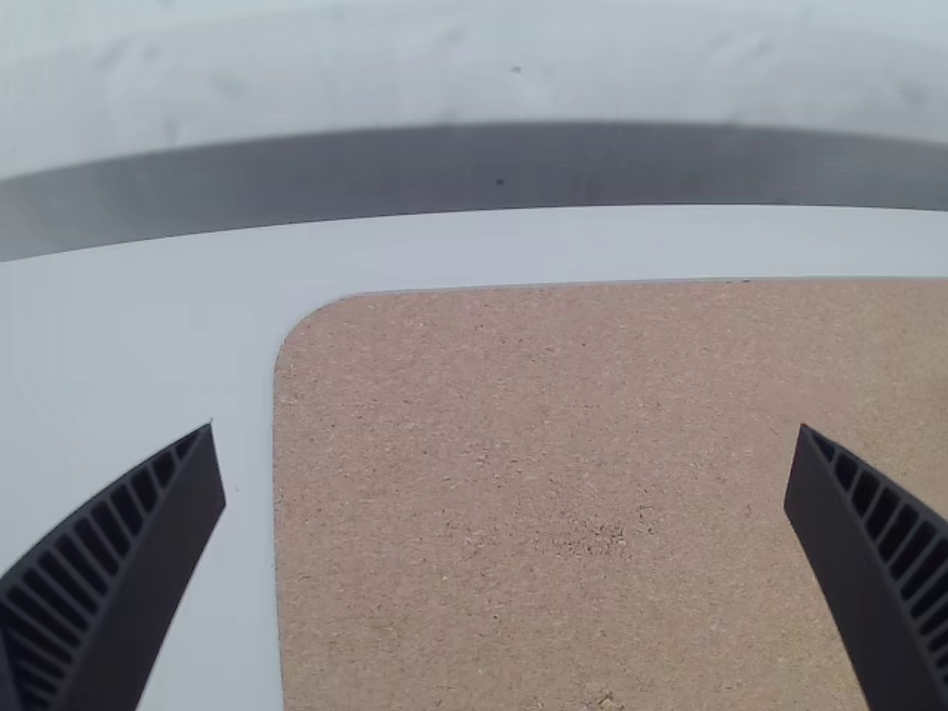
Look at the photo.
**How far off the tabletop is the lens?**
0.305 meters

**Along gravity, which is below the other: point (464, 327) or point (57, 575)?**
point (464, 327)

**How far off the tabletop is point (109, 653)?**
0.210 meters

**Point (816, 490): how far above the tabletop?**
0.193 meters

